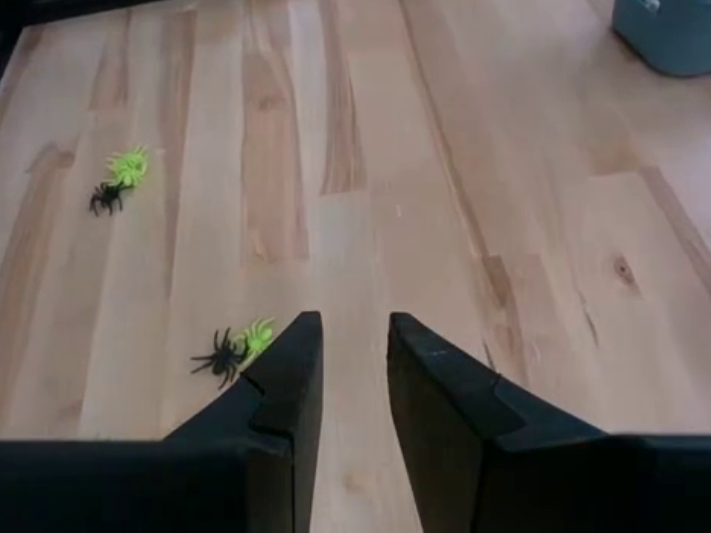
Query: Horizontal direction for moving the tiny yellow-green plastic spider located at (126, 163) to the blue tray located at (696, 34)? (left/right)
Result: Right
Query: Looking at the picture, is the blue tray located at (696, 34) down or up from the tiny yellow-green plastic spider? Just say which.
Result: Up
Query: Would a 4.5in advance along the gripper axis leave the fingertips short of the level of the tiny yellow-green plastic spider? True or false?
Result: True
